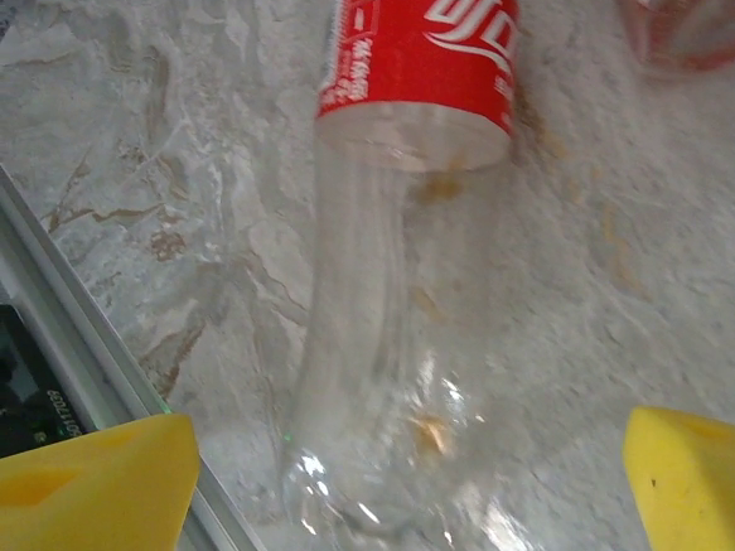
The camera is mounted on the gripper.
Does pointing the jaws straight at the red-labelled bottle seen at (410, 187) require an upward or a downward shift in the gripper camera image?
up
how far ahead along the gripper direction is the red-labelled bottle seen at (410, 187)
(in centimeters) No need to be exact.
11 cm
